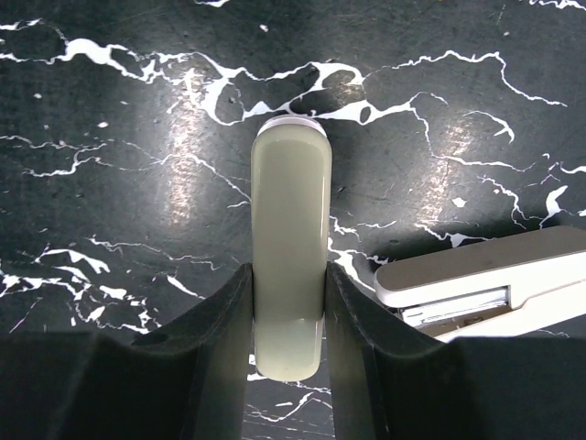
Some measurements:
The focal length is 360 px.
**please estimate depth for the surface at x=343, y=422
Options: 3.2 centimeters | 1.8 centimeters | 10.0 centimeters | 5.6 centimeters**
10.0 centimeters

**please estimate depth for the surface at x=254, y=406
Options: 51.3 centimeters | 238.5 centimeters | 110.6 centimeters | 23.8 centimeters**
23.8 centimeters

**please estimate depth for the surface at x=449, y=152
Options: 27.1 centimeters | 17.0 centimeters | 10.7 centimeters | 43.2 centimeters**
17.0 centimeters

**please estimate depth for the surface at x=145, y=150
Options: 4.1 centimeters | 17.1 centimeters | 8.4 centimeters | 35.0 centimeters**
17.1 centimeters

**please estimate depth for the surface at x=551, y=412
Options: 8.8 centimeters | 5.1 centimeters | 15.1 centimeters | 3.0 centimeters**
3.0 centimeters

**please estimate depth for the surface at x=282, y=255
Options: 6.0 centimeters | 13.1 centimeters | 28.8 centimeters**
13.1 centimeters

